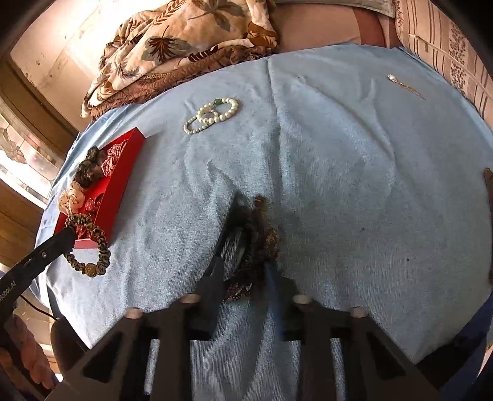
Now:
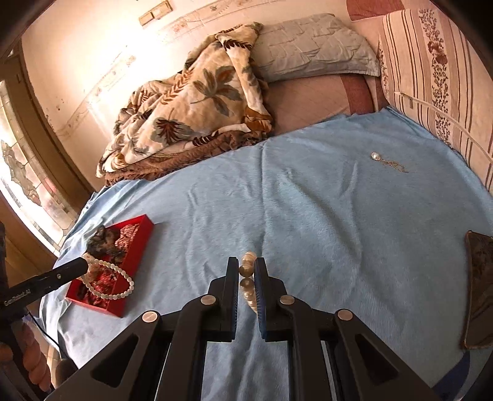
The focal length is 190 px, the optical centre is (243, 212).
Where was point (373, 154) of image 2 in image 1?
[390, 75]
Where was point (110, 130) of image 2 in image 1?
[94, 69]
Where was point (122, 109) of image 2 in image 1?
[108, 44]
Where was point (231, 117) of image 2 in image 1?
[233, 32]
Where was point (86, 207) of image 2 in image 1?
[72, 148]
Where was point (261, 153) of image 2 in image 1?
[267, 64]
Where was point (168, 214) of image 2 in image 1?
[162, 124]
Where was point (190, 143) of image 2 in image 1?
[186, 59]
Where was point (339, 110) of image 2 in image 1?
[349, 38]
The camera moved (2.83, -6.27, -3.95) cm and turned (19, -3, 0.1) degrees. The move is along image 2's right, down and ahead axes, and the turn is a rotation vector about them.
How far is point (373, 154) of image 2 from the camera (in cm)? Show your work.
Match in image 1: (390, 75)
Lens distortion: too large to triangulate
Estimated depth: about 29.2 cm
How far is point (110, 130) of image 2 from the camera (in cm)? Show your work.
Match in image 1: (94, 69)
Lens distortion: too large to triangulate
Estimated depth: about 85.5 cm
